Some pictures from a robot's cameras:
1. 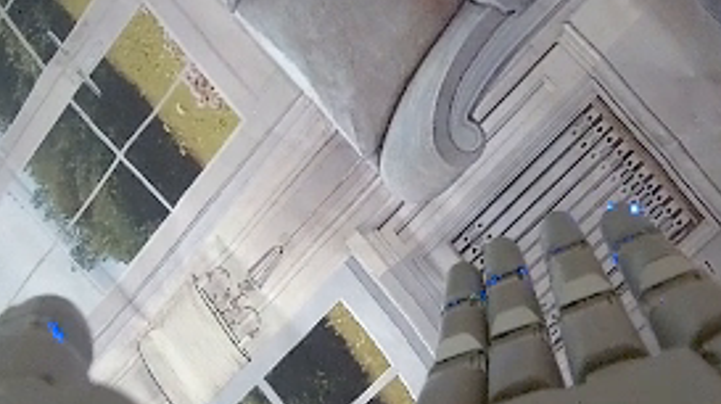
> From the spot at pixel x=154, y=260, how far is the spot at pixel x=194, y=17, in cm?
24.4cm
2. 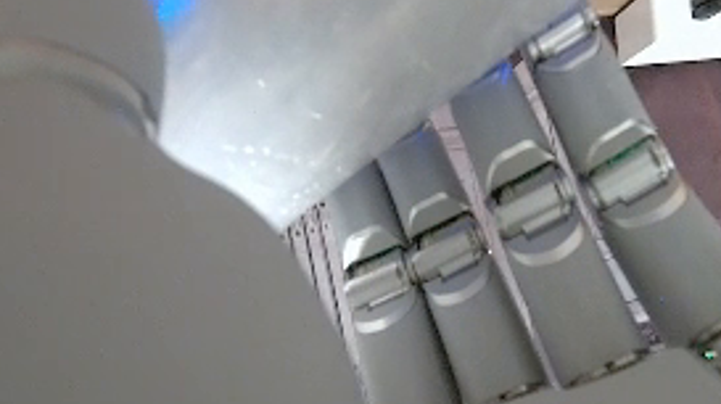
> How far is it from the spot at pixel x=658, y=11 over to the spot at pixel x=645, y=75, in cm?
8.1cm
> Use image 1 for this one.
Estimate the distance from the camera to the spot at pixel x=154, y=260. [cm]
68.0cm
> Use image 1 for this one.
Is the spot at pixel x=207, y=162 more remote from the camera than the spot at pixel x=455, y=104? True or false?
True
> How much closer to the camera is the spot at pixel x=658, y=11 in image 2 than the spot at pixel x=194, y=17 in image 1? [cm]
14.3cm
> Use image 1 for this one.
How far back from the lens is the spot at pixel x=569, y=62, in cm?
51.8cm
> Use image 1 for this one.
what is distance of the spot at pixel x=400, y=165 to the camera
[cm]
57.4cm
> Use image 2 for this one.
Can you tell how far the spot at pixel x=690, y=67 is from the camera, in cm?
55.4cm
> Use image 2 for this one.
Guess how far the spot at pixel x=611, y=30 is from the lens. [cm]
54.0cm
